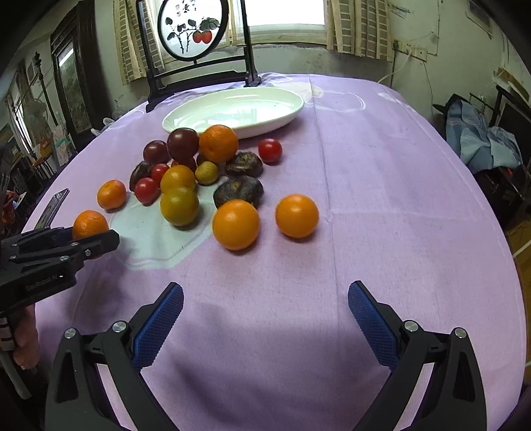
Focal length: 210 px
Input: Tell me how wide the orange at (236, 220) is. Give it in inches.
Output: 1.5 inches
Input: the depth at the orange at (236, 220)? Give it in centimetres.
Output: 14.6 centimetres
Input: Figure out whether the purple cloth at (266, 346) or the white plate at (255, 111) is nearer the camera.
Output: the purple cloth
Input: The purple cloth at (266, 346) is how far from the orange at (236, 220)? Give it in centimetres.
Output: 8.9 centimetres
